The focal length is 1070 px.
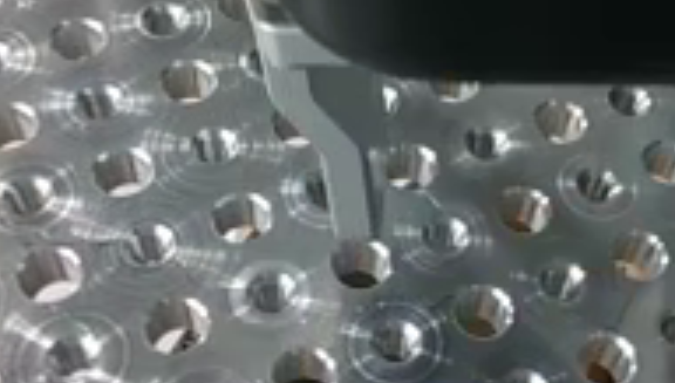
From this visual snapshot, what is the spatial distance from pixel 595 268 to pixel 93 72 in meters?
0.09

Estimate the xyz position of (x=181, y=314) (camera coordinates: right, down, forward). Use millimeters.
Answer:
(-23, 18, 162)

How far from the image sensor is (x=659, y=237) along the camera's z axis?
0.555 feet

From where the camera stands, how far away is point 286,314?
16.1 cm

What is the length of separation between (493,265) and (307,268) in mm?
29

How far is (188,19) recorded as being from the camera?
0.19 m

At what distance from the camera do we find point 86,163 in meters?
0.17

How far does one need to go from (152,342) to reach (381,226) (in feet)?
0.12

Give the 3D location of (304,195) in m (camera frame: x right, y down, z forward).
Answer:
(-0.005, 0.001, 0.172)

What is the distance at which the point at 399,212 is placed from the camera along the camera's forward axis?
0.561ft

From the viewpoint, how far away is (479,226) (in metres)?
0.17

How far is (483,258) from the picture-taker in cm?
16.7

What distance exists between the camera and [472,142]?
0.18m

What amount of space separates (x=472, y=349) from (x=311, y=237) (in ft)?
0.10

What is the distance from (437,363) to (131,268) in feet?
0.15

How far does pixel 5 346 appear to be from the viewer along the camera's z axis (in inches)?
6.23

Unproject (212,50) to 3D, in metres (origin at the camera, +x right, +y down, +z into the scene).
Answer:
(-0.021, -0.024, 0.187)

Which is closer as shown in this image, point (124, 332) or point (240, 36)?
point (124, 332)

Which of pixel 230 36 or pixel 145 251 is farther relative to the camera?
pixel 230 36

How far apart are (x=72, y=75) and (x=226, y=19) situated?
2.7 centimetres
